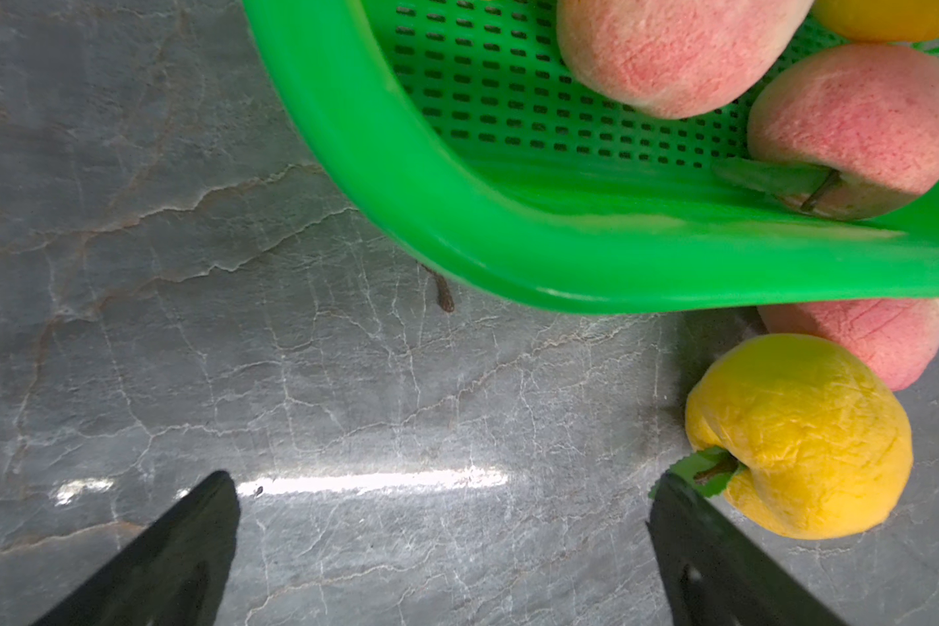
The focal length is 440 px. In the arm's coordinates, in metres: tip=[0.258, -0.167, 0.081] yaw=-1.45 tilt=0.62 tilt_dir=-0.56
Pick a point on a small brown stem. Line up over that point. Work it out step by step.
Small brown stem: pixel (443, 293)
Spot straight below the gripper: (357, 396)
Error right in the picture: about 0.033 m
Error up in the picture: about 0.033 m
Picture right, in the arm's axes = (cos(yaw), sin(yaw)) = (cos(-1.45), sin(-1.45)) = (0.121, -0.993)
Picture up, in the arm's axes = (-sin(yaw), cos(yaw)) = (0.993, 0.121)
Move = error right * picture right + error up * picture up = 0.033 * (0.121, -0.993) + 0.033 * (0.993, 0.121) = (0.037, -0.029) m
New position = tip + move = (0.258, -0.167) + (0.037, -0.029) = (0.295, -0.196) m
Length of the move = sqrt(0.037^2 + (-0.029)^2) = 0.047 m
Lined up before the move (within 0.02 m)? 0.047 >= 0.02, so no
